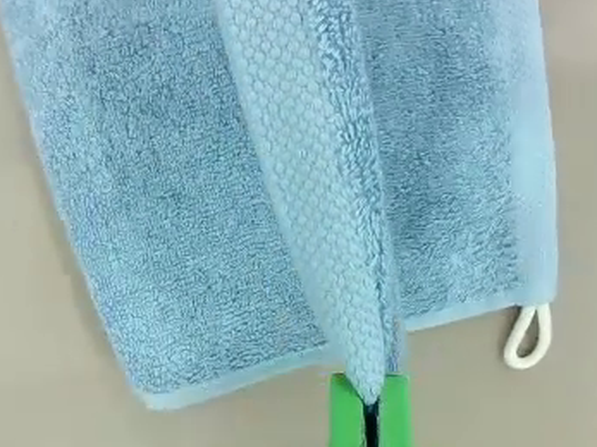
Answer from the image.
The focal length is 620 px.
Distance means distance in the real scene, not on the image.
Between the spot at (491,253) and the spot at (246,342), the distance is 0.098 metres.
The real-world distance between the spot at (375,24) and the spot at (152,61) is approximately 0.075 metres.
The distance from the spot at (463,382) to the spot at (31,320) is 0.176 metres.
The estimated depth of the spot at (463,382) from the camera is 0.246 metres.
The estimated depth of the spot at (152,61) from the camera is 0.199 metres.
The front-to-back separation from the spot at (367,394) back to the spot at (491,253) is 0.094 metres.
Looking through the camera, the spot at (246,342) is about 0.230 metres away.
